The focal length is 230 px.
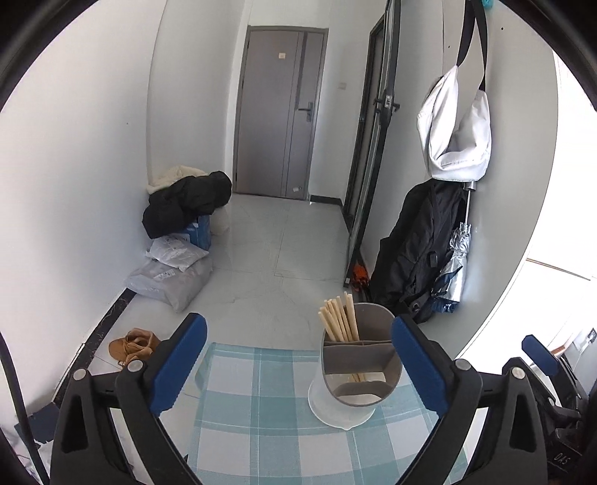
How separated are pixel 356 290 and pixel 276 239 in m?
0.728

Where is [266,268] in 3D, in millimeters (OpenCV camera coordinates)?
(-184, 82, 1350)

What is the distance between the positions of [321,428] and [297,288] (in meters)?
0.957

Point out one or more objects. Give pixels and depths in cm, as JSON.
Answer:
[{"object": "white utensil holder", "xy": [349, 405], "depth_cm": 22.7}, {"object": "grey door", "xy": [278, 112], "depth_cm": 203.3}, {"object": "checked tablecloth", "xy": [258, 418], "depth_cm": 28.4}, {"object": "black backpack", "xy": [414, 254], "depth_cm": 50.6}]

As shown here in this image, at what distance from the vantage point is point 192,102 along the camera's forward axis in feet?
4.088

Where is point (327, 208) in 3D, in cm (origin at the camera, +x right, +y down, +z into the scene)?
(31.5, -48.0, 237.2)

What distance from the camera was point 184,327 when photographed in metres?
0.089

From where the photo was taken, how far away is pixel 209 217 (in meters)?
1.368

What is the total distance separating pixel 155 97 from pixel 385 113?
114.8 centimetres

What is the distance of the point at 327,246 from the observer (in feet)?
5.452

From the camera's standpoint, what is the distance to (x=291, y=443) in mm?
253

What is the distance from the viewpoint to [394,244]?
70.0 cm

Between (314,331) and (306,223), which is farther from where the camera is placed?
(306,223)

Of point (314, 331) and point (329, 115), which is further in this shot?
point (329, 115)

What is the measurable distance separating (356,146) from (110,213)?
6.401ft

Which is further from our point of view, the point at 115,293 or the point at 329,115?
the point at 329,115

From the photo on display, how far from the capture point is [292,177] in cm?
241.1

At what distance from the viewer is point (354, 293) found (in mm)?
1204
